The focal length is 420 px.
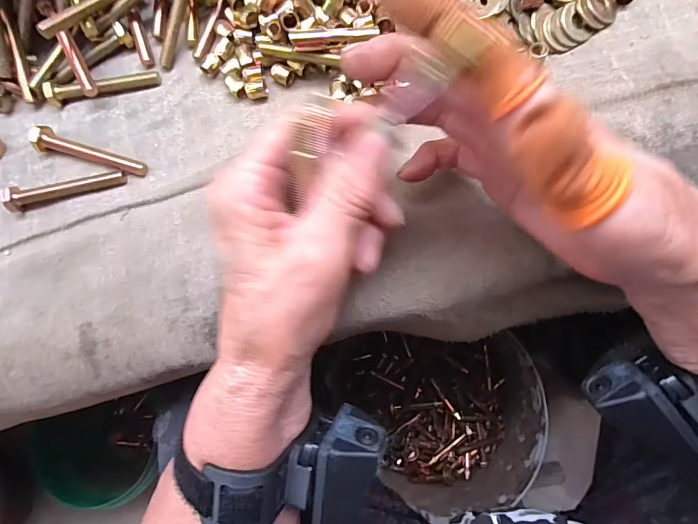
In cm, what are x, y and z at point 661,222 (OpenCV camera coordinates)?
(9.0, -1.1, 12.1)

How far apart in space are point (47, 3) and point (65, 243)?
0.462 feet

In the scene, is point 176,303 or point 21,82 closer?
point 176,303

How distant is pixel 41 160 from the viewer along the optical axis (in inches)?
9.78

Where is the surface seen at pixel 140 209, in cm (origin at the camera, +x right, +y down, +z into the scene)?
(-11.8, -3.0, 23.6)

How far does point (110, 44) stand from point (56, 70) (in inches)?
1.42

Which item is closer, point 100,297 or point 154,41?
point 100,297

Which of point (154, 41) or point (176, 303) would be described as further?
point (154, 41)

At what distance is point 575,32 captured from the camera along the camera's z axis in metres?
0.23

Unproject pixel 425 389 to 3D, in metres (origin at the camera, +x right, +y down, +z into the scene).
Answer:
(0.100, 0.168, 0.551)

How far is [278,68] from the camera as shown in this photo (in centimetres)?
23.7

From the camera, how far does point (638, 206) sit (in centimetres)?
11.9

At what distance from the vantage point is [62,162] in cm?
24.6

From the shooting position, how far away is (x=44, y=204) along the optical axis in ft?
0.81

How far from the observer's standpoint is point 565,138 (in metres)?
0.10

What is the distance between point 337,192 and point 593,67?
17.6 cm

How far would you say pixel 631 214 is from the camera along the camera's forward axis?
12.0cm

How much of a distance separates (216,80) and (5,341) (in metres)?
0.19

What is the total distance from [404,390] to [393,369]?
0.03m

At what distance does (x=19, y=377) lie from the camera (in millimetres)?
228
